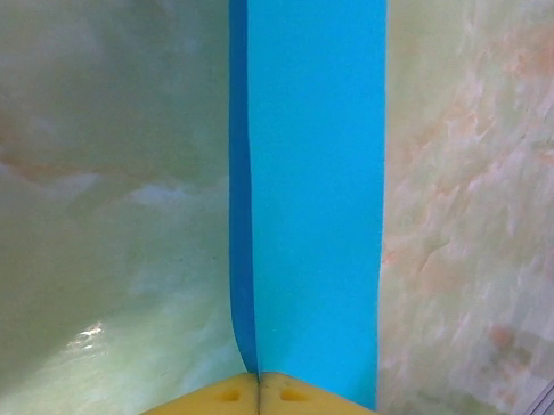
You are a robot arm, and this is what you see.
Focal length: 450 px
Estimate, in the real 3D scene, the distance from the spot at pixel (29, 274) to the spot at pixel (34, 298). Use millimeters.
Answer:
6 mm
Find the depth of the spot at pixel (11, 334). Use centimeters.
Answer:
8.6 cm
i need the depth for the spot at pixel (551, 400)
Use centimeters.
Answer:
53.4 cm
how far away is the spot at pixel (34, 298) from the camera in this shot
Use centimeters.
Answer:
8.8 cm
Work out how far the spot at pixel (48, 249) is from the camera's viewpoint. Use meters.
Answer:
0.088 m
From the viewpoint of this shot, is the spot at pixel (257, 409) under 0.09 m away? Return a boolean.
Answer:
true
